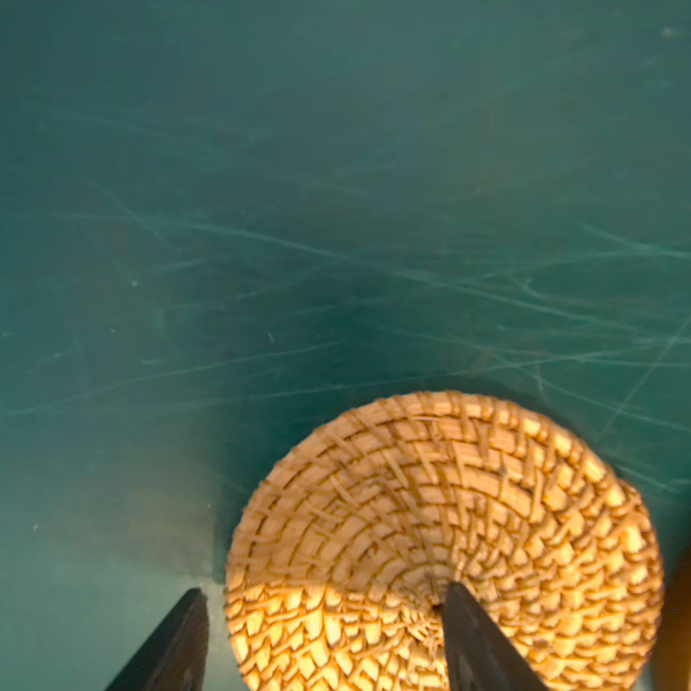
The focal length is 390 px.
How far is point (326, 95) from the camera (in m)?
0.08
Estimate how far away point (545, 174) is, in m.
0.08
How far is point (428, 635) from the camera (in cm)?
9.5
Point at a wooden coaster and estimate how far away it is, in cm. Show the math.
Location: (439, 488)
Opposite edges: (233, 541), (656, 541)
Size in the image = 656 - 233 = 423 px
True size: about 10.1 cm
Distance from the camera = focal length * true size / size in the image = 390 * 10.1 / 423 = 9.3 cm
